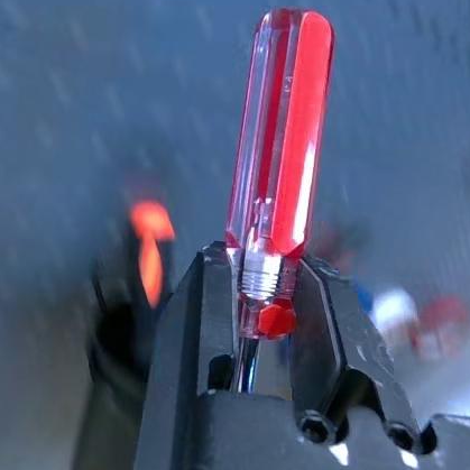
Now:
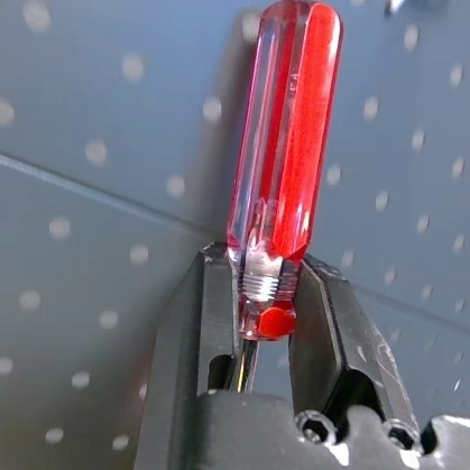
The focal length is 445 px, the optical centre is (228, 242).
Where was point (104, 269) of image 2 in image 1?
[109, 156]
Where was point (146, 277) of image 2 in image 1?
[135, 159]
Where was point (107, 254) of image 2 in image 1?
[110, 146]
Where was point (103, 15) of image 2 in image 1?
out of view
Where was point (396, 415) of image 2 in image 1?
on the gripper
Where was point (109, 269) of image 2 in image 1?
[112, 156]
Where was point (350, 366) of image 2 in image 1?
on the gripper
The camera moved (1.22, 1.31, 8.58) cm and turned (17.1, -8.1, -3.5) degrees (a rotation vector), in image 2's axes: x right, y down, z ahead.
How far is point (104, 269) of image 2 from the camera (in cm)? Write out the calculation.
Same point in image 1: (109, 156)
Lens distortion: small
Without the rotation = (109, 156) rotated by (-17.1, 8.1, 3.5) degrees = (177, 286)
Disparity in x = 177 − 104 = 73 px
Pixels from centre = 177 − 228 = -51 px
Depth = (focal length × move right − pixels from centre × move ahead) / disparity = (445 × 1.22 − (-51) × 8.58) / 73 = (542.9 − (-437.58)) / 73 = 980.48 / 73 = 13.4 cm
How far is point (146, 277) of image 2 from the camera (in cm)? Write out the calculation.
Same point in image 1: (135, 159)
Lens distortion: small
Without the rotation = (135, 159) rotated by (-17.1, 8.1, 3.5) degrees = (201, 290)
Disparity in x = 201 − 146 = 55 px
Pixels from centre = 201 − 228 = -27 px
Depth = (focal length × move right − pixels from centre × move ahead) / disparity = (445 × 1.22 − (-27) × 8.58) / 55 = (542.9 − (-231.66)) / 55 = 774.56 / 55 = 14.1 cm
